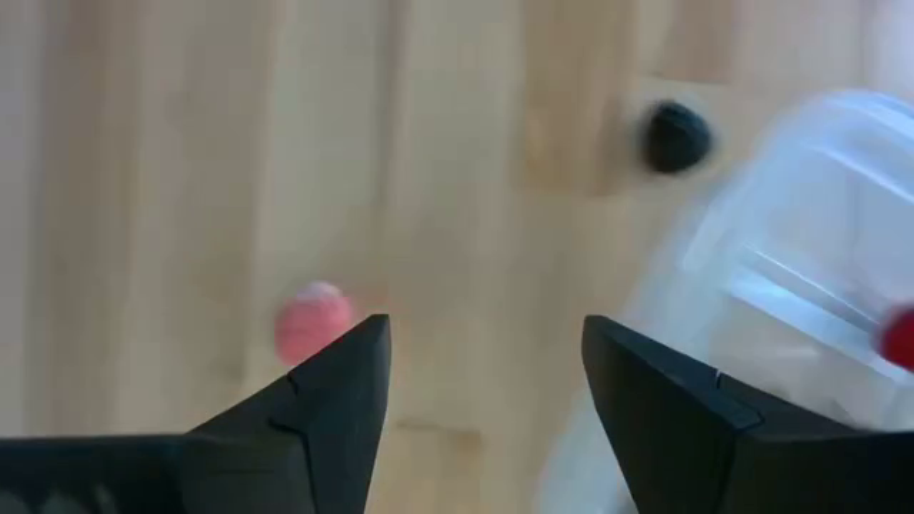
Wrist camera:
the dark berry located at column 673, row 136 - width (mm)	29
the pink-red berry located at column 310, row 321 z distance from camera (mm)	172
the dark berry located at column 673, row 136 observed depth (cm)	18
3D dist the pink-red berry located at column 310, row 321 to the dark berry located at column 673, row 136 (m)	0.16
